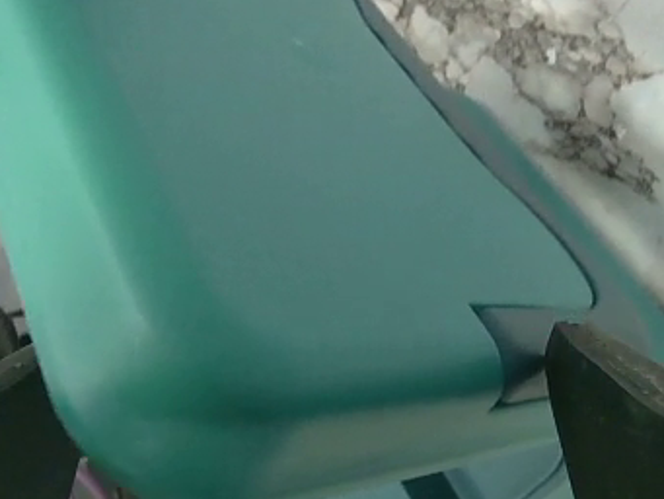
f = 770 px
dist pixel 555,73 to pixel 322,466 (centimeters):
31.0
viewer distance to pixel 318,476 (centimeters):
11.1
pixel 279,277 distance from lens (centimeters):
11.4
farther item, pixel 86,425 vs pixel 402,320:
pixel 402,320
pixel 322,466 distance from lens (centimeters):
11.1
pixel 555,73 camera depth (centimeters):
37.5
